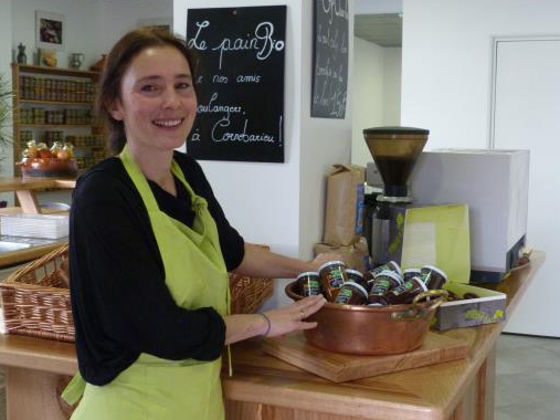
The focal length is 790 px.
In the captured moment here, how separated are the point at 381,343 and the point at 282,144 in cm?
86

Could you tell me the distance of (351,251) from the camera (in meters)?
2.44

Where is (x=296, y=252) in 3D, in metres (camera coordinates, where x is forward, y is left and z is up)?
(2.36, -0.05, -0.13)

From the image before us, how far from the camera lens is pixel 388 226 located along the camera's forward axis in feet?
8.00

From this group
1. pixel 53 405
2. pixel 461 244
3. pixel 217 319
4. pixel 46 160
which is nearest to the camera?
pixel 217 319

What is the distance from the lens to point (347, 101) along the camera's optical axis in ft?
9.04

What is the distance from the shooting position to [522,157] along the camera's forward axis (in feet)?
8.98

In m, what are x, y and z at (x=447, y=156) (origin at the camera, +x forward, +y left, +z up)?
(2.55, -0.55, 0.17)

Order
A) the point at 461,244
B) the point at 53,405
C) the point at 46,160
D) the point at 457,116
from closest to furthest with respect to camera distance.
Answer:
the point at 53,405, the point at 461,244, the point at 46,160, the point at 457,116

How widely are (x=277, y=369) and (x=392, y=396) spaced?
0.29 m

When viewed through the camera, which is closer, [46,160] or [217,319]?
[217,319]

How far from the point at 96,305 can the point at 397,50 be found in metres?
11.0

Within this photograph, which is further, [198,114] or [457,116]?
[457,116]

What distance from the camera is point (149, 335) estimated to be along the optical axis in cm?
142

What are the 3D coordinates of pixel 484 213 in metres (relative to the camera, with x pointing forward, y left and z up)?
(2.48, -0.65, -0.01)

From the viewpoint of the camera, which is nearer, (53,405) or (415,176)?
(53,405)

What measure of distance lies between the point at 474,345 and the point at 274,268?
53cm

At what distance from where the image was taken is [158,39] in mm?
1575

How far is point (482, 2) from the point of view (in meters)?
5.05

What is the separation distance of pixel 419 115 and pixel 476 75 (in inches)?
17.8

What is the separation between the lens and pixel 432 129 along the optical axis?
5248 millimetres

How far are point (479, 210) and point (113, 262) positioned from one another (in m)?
1.43

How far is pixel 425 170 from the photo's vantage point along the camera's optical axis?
260cm
